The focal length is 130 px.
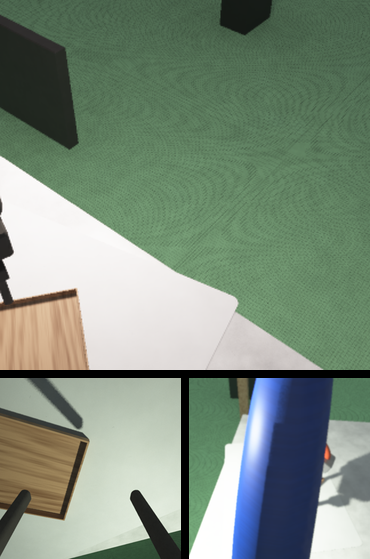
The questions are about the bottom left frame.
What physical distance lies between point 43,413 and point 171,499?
23.2cm

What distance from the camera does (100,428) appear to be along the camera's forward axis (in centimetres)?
15.8

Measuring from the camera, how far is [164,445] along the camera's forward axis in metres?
0.17

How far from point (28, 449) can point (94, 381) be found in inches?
4.34

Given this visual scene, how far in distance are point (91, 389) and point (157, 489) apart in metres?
0.17

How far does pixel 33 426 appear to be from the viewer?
0.14 m

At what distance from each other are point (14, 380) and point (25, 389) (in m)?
0.01

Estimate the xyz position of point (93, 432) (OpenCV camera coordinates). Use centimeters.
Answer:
(0.3, -4.5, 16.0)

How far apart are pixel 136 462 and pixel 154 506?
0.310 ft

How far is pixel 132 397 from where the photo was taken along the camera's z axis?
14.6cm

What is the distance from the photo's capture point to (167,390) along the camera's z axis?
0.14 metres

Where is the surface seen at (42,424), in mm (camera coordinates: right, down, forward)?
(-58, -52, 152)

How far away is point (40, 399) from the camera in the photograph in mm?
140

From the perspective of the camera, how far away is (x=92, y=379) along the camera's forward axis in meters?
0.14

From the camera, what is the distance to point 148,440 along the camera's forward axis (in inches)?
6.68

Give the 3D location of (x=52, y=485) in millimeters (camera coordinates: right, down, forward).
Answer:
(-57, 26, 188)

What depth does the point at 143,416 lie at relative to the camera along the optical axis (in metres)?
0.16

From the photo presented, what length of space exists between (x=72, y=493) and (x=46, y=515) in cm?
6.2
